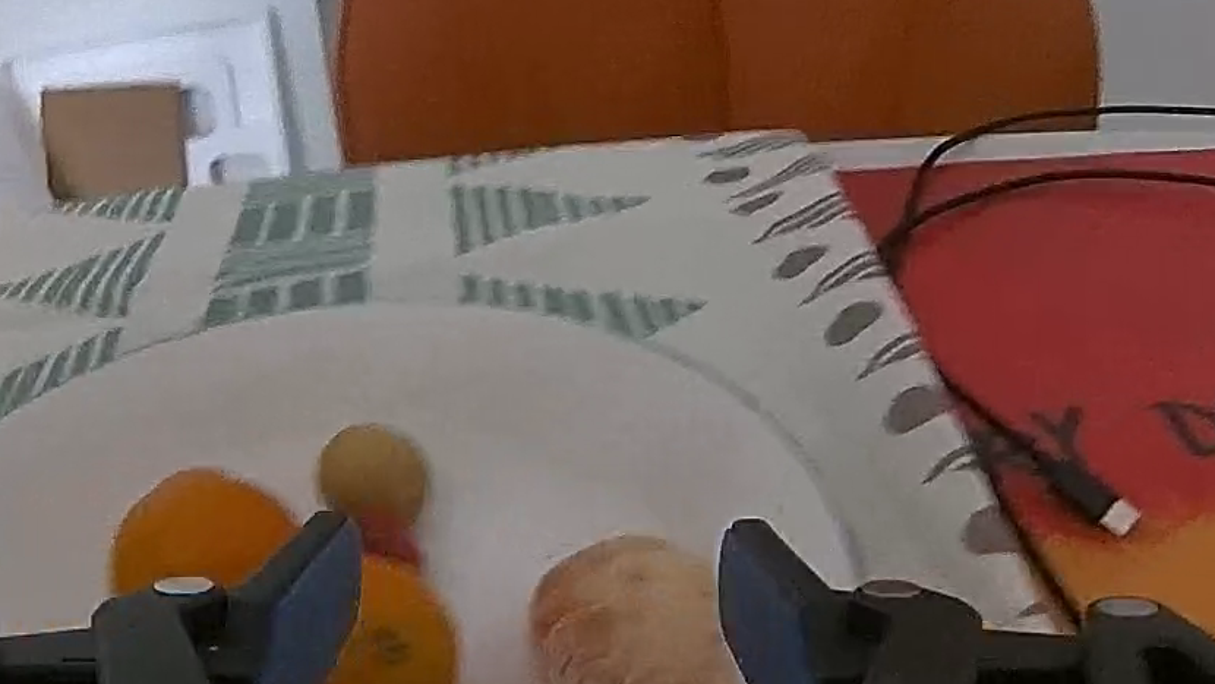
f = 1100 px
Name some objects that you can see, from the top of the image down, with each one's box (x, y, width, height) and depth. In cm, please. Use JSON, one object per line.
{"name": "brown cardboard box", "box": [41, 85, 148, 116], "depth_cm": 160.9}
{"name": "small brown round fruit", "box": [316, 425, 113, 104], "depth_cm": 23.6}
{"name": "orange fruit", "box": [108, 469, 191, 126], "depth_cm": 19.8}

